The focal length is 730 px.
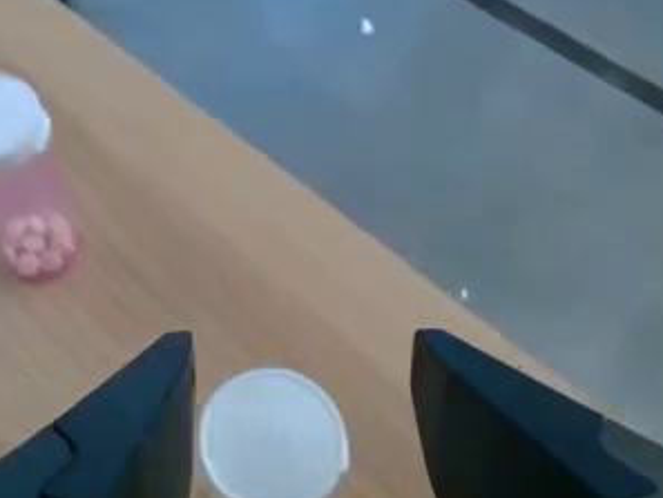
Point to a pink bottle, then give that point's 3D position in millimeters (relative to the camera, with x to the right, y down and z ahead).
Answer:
(14,190), at (-78, -14, 170)

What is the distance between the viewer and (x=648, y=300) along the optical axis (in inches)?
56.29

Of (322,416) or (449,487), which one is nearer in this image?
(449,487)

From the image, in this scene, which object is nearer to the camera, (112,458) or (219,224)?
(112,458)

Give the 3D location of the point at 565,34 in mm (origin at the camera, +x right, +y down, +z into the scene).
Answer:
(554, -515, 1801)

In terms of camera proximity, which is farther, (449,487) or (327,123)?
(327,123)

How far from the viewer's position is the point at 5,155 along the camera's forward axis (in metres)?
0.154

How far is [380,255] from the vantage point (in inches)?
9.07

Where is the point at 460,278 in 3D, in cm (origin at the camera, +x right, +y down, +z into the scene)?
(23.7, 5.4, 140.3)

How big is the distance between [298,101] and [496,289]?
0.588m

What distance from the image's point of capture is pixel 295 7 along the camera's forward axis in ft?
5.786

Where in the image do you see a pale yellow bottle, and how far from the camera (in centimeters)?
[266, 470], 12.4 centimeters

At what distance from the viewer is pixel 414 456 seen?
19.9 centimetres

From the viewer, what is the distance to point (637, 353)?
1365 millimetres

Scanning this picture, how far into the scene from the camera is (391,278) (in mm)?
227

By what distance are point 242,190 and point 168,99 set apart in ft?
0.154

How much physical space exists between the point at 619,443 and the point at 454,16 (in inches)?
72.51

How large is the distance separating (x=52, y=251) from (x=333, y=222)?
0.288 feet

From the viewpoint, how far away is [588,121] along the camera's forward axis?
165.8 centimetres
